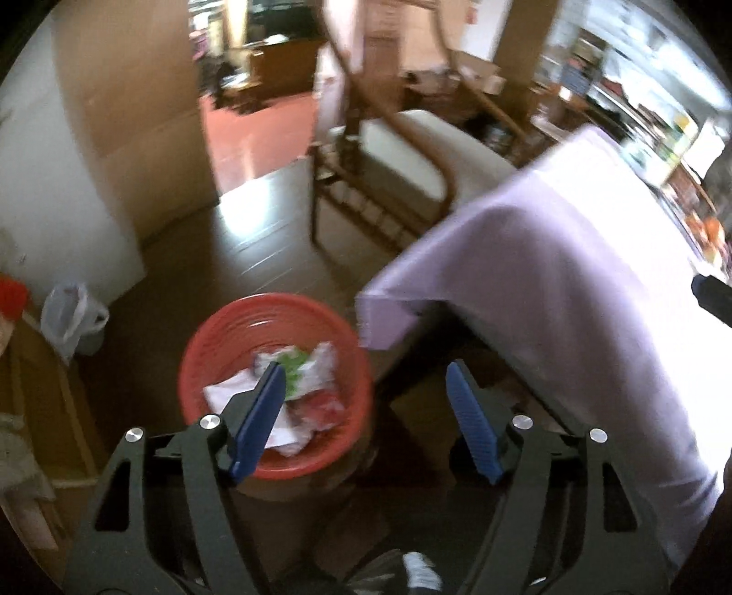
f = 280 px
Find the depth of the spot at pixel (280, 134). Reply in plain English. The picture puts the spot at pixel (280, 134) at a depth of 1.884 m.
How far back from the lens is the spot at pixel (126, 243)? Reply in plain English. From the viewpoint of this photo, the spot at pixel (126, 243) is 0.750 m away.
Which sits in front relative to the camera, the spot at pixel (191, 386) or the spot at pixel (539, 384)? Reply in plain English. Comparing the spot at pixel (191, 386) with the spot at pixel (539, 384), the nearer to the camera is the spot at pixel (539, 384).
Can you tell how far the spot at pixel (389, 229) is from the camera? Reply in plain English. The spot at pixel (389, 229) has a depth from the camera of 0.770 m.
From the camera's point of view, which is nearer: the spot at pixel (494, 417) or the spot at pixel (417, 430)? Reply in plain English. Depth-wise, of the spot at pixel (494, 417) and the spot at pixel (417, 430), the nearer is the spot at pixel (494, 417).
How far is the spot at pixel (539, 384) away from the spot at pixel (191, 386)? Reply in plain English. As the crow flies, the spot at pixel (539, 384) to the spot at pixel (191, 386) is 0.352 m.
